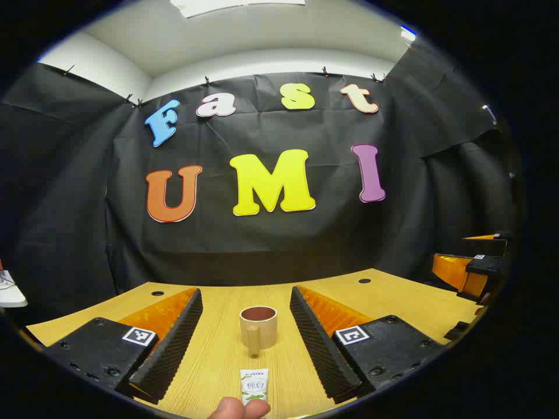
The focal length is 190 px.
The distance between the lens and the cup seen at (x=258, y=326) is 9 inches.
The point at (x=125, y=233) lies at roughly 25 inches from the camera.
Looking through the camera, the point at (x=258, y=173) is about 30 inches away.
